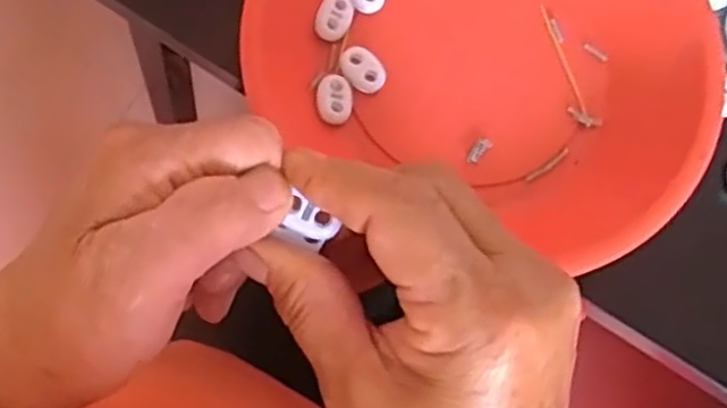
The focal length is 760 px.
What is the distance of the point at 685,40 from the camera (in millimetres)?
343

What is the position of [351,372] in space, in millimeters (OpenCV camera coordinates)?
(-5, 47, 214)

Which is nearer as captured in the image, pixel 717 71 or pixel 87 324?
pixel 87 324

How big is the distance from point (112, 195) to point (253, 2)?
0.476 feet

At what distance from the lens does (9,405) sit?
0.213 metres

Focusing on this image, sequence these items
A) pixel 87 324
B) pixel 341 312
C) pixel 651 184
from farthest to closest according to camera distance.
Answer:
1. pixel 651 184
2. pixel 341 312
3. pixel 87 324

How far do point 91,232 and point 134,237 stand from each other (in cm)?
1.2

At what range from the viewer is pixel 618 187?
0.329m

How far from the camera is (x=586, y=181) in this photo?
334 millimetres

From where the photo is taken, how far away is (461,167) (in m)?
0.336

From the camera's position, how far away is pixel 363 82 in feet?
1.097

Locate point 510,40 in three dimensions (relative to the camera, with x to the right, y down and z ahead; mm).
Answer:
(64, -74, 356)

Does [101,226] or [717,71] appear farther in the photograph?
[717,71]

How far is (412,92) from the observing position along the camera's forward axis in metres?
0.345

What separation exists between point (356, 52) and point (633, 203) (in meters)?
0.129

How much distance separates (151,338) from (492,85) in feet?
0.681

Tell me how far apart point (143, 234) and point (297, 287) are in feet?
0.167

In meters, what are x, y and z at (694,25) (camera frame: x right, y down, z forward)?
(0.137, -0.075, 0.344)

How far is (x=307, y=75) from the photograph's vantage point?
33.2 centimetres

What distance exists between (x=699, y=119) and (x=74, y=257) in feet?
0.839

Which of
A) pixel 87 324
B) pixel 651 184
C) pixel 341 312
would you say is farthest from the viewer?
pixel 651 184

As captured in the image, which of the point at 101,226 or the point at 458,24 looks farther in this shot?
the point at 458,24

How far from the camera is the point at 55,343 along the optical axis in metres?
0.197
